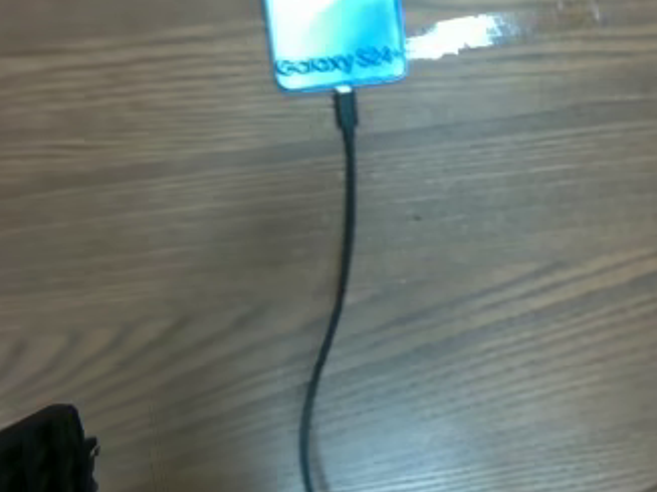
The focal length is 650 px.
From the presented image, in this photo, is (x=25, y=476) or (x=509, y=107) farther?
(x=509, y=107)

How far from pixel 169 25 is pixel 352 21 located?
103 mm

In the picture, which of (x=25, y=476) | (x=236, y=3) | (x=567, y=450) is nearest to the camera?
(x=25, y=476)

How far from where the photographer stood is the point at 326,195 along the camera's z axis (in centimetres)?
38.5

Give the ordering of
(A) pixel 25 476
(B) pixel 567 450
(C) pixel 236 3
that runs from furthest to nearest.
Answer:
(B) pixel 567 450 > (C) pixel 236 3 > (A) pixel 25 476

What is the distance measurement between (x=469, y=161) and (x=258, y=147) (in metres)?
0.123

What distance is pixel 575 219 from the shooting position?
380 millimetres

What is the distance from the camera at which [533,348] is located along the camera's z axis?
0.393m

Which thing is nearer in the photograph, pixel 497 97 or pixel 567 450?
pixel 497 97

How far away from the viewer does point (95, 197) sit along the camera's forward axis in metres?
0.391

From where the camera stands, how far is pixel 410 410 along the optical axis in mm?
401

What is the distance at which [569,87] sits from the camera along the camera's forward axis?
1.211 feet

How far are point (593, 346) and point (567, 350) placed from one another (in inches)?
0.66

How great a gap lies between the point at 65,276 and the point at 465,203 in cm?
23.6

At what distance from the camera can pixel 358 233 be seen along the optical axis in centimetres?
38.7

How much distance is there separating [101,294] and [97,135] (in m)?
0.092

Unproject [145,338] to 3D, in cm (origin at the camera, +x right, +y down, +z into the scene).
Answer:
(-10.5, 5.4, 40.2)

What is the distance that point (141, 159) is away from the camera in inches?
15.22

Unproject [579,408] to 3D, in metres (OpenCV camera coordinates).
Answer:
(0.157, 0.102, 0.397)

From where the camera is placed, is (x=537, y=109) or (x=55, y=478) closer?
(x=55, y=478)

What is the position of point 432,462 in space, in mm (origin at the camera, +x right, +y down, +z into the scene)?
(66, 134, 405)

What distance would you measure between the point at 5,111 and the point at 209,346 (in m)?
0.176

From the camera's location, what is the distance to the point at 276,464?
0.409 meters
